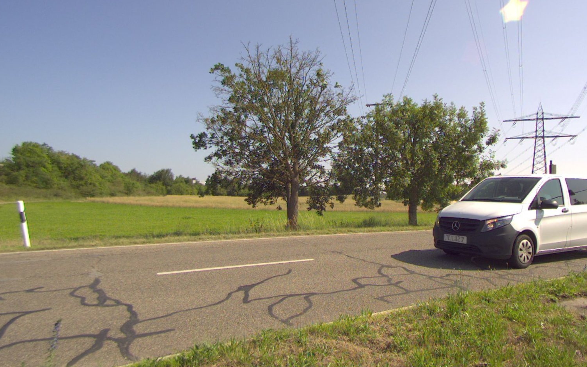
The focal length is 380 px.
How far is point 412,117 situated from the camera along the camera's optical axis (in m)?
16.0

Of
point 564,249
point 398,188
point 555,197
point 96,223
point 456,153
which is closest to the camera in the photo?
point 555,197

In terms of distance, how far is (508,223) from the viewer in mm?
7251

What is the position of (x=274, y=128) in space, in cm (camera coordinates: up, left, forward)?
(225, 79, 1635)

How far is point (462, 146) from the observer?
17175mm

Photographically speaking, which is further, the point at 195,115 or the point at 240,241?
the point at 195,115

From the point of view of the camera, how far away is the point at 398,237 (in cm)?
1069

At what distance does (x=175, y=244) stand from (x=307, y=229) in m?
4.23

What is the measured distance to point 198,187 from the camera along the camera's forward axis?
14.5 meters

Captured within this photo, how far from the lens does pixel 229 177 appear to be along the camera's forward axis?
1462cm

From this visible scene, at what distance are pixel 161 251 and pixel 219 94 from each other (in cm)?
754

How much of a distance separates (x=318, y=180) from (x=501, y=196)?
8.03 meters

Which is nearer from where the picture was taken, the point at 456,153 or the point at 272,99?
the point at 272,99

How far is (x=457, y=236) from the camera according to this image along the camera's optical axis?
816 cm

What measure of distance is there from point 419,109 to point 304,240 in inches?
416

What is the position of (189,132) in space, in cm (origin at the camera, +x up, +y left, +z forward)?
(196, 414, 1567)

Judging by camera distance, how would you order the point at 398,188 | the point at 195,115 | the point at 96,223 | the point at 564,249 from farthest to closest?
the point at 96,223 > the point at 398,188 > the point at 195,115 > the point at 564,249

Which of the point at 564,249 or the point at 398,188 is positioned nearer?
the point at 564,249

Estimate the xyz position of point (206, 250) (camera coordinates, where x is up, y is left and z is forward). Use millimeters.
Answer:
(-1375, 1836, 8339)

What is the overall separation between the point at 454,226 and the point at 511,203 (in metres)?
1.23

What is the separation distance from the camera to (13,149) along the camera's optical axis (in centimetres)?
7151

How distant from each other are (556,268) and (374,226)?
22.5 ft

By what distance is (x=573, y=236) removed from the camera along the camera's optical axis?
795 centimetres
